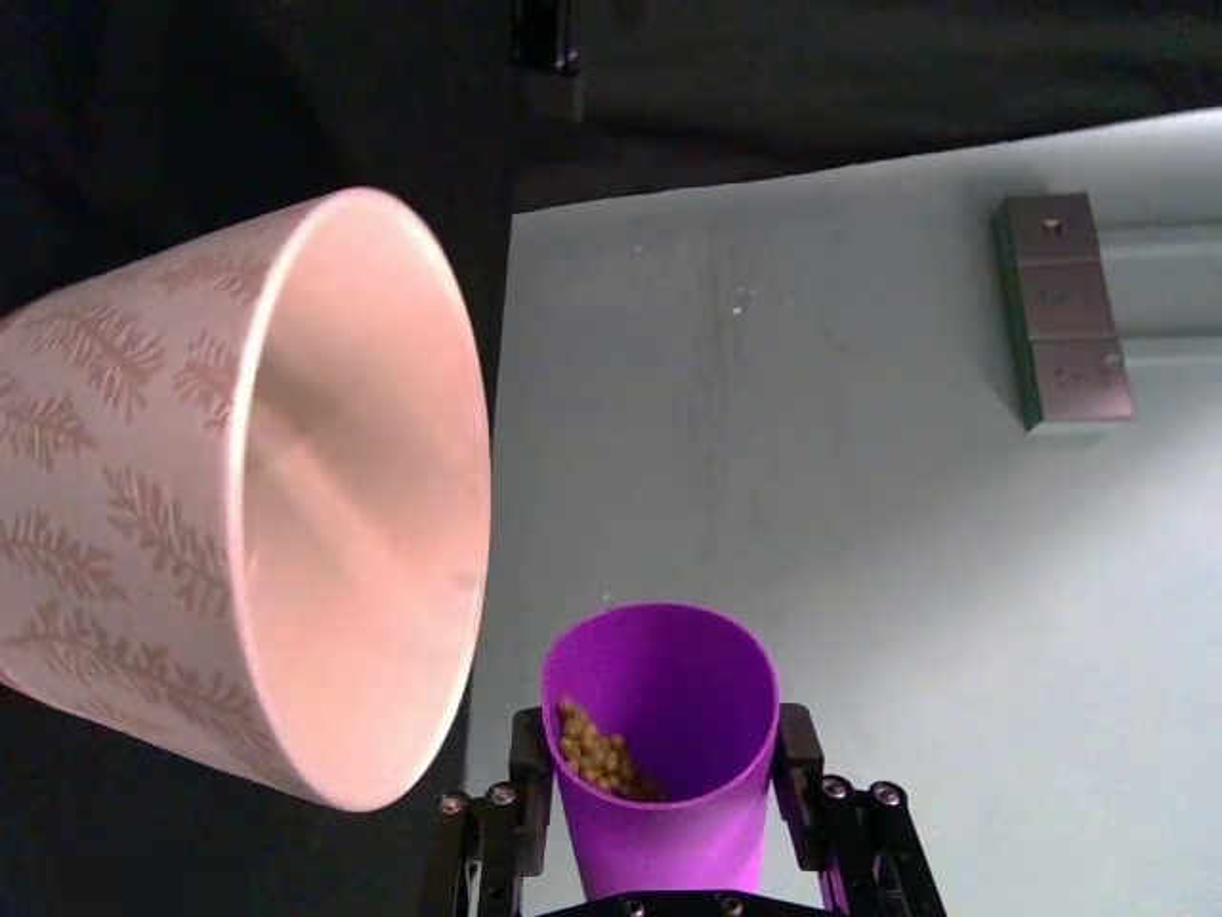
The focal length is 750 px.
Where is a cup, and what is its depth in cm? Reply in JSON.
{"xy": [287, 514], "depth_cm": 22.4}
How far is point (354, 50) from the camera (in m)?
0.319
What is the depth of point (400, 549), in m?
0.226
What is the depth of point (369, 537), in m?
0.226
